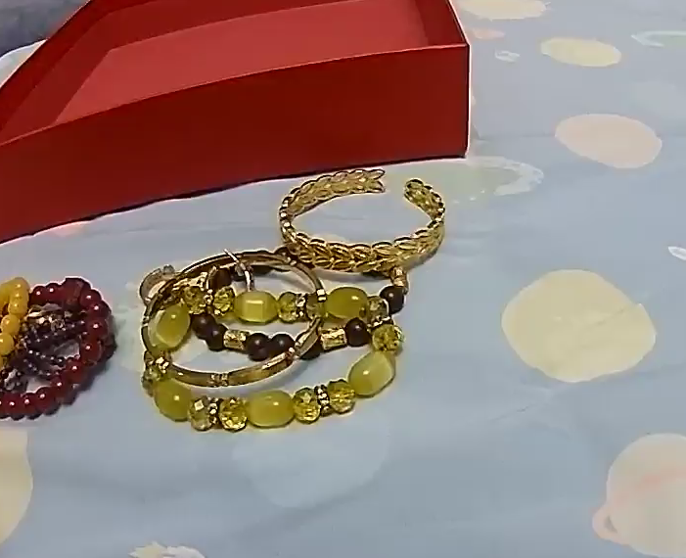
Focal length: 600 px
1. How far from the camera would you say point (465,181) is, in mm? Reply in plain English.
The camera is separated from point (465,181) by 233 millimeters.
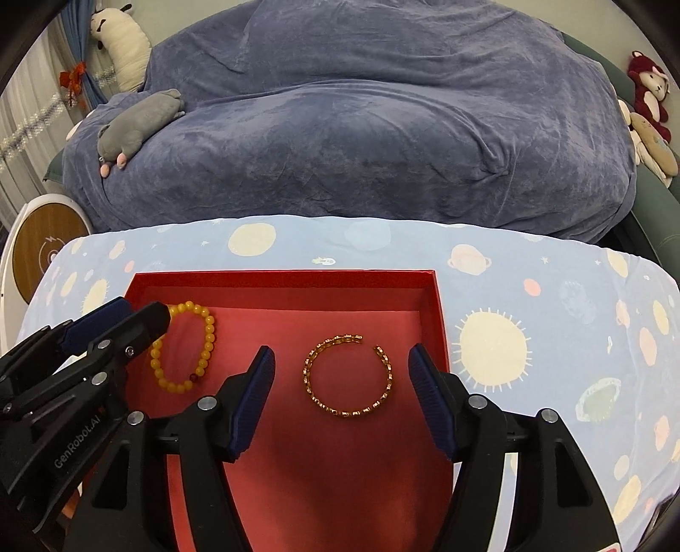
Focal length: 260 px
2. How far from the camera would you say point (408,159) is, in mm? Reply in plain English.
The camera is separated from point (408,159) by 561 millimeters.
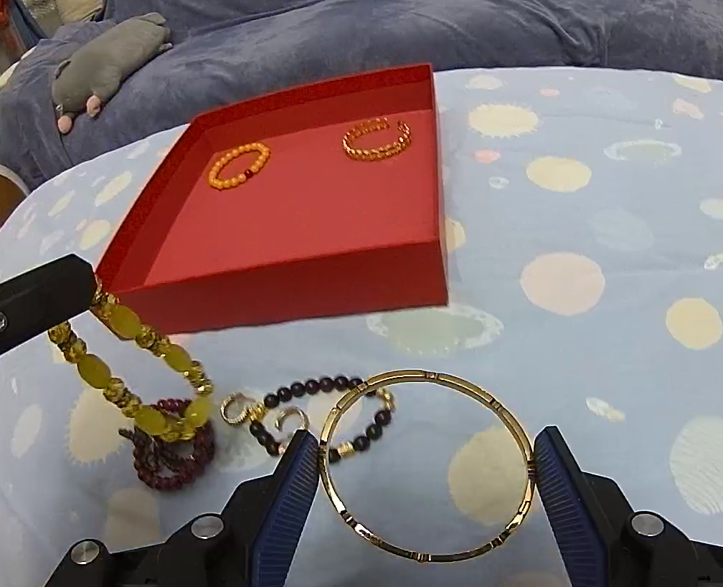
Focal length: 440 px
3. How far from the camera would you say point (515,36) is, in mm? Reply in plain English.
The camera is separated from point (515,36) by 728 millimeters.
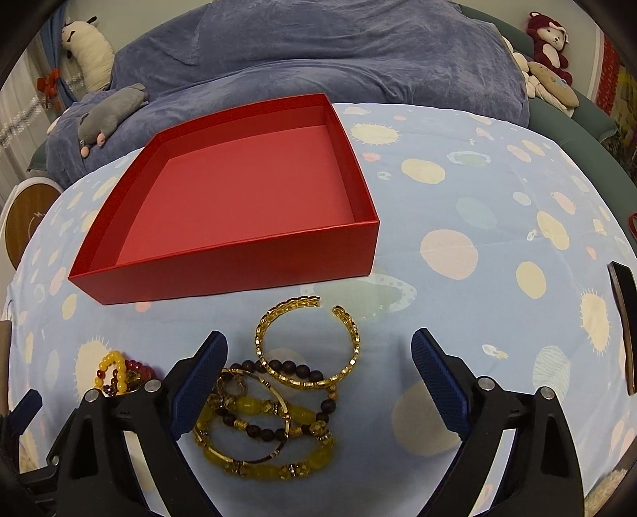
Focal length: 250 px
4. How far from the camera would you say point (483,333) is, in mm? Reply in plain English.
The camera is separated from point (483,333) by 129 millimeters.
